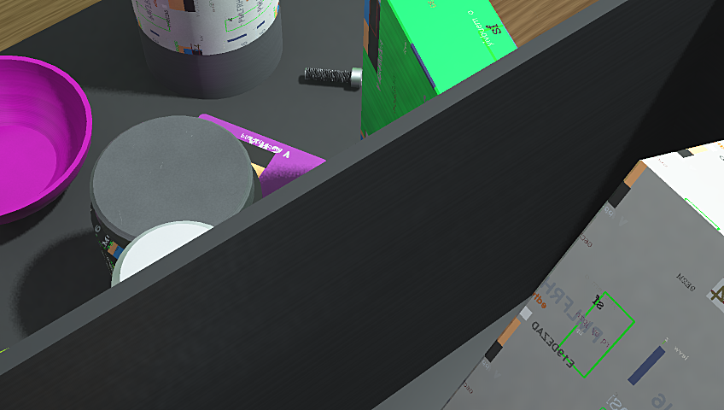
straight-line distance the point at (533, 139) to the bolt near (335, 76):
0.246 metres
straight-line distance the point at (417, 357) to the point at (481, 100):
0.184 metres
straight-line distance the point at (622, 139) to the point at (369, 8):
0.130 metres
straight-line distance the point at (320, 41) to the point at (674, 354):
0.407 metres
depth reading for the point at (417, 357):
0.485 metres
